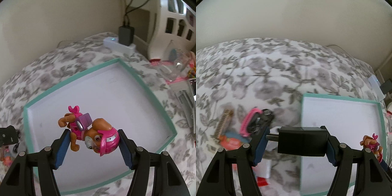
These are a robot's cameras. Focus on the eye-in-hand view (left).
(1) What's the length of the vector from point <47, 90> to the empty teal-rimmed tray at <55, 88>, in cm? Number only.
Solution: 2.0
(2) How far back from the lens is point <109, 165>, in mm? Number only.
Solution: 139
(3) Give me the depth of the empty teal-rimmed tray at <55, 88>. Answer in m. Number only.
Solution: 0.212
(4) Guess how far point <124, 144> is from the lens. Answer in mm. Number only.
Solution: 84
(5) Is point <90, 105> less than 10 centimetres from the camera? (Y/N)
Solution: N
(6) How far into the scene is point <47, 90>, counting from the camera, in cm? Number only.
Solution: 20.5
